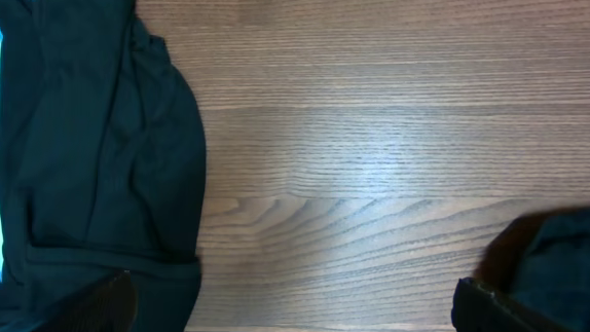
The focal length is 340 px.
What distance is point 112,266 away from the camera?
29.8 centimetres

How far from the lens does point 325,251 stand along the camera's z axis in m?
0.32

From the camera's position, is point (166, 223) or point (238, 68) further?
point (238, 68)

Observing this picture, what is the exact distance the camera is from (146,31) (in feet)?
1.06

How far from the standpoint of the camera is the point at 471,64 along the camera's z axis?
330mm

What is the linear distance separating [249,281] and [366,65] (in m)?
0.24

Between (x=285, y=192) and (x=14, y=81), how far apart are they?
0.27 metres

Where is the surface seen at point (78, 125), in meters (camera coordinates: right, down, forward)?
(-0.193, -0.036, 0.296)

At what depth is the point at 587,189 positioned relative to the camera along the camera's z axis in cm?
32.1

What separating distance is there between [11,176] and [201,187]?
17.2 cm

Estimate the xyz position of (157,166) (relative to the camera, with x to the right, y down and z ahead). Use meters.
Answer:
(-0.127, 0.000, 0.310)

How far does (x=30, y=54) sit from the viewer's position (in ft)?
1.02

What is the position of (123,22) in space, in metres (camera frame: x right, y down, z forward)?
(-0.159, -0.134, 0.311)

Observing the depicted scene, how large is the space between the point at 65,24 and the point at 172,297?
0.27m

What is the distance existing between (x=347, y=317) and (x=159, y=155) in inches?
9.23

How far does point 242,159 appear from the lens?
12.86 inches

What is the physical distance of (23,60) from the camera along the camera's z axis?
311 mm

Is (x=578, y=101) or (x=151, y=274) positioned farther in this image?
(x=578, y=101)

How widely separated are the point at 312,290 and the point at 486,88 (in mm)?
261

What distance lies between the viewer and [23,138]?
12.06 inches
